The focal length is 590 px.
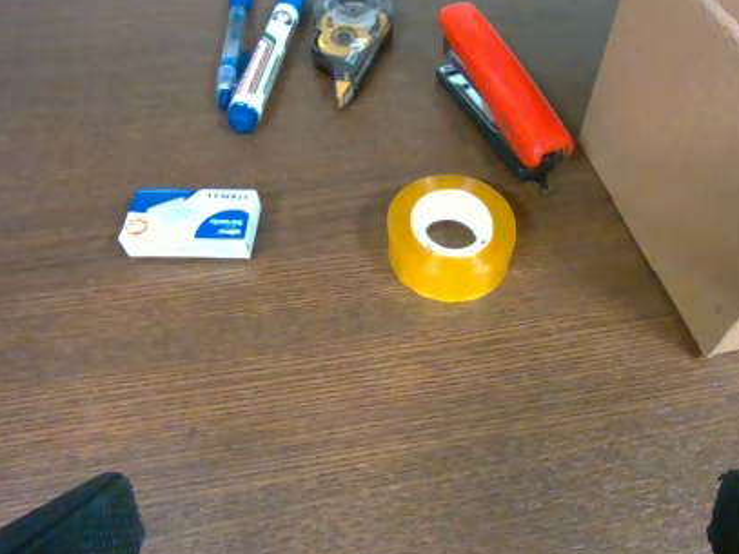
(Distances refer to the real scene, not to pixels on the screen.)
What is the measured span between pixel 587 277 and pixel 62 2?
35.9 cm

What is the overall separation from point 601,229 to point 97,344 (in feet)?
0.715

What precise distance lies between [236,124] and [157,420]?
0.151 meters

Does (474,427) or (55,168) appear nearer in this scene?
(474,427)

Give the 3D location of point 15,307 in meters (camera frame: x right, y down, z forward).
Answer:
(-0.142, 0.013, 0.252)

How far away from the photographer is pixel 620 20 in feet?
0.782

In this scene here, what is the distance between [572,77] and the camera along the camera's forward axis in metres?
0.329

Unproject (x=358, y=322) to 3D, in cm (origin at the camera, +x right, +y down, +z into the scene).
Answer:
(-0.4, 1.8, 23.9)

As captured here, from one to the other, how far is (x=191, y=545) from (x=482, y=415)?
106 millimetres

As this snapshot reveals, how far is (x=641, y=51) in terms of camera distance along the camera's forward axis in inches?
8.95

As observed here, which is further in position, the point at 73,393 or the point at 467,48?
the point at 467,48

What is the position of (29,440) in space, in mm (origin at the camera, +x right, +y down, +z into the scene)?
(-118, 58, 218)

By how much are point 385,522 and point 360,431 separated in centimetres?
3.3

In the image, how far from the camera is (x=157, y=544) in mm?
194

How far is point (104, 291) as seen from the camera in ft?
0.836

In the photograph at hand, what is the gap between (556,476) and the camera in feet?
0.648

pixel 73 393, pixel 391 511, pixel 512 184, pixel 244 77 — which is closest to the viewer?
pixel 391 511

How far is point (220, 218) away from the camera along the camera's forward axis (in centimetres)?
25.3

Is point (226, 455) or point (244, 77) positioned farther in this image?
point (244, 77)

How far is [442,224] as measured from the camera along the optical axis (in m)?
0.265

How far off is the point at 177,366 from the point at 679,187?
20.5 centimetres

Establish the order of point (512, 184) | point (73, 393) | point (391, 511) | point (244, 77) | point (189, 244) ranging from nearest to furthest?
1. point (391, 511)
2. point (73, 393)
3. point (189, 244)
4. point (512, 184)
5. point (244, 77)

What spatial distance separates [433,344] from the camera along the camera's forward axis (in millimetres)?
231
